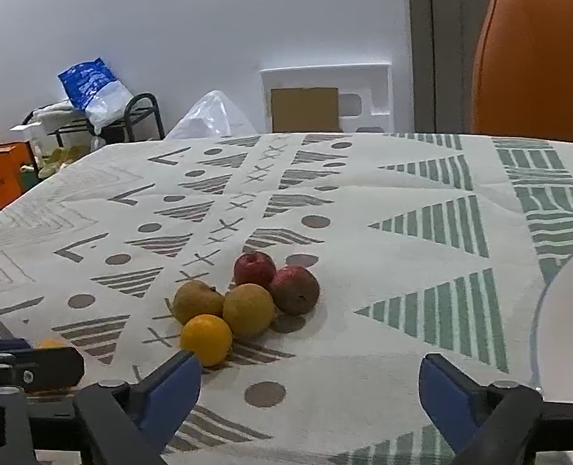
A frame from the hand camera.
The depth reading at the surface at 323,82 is 64.6 inches.
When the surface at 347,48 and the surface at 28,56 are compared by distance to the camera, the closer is the surface at 347,48.
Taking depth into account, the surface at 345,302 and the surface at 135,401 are 6.5 inches apart.
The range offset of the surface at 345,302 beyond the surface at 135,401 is 6.0 inches.
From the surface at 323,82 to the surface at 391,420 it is 62.1 inches.
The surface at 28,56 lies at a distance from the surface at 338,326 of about 90.4 inches.
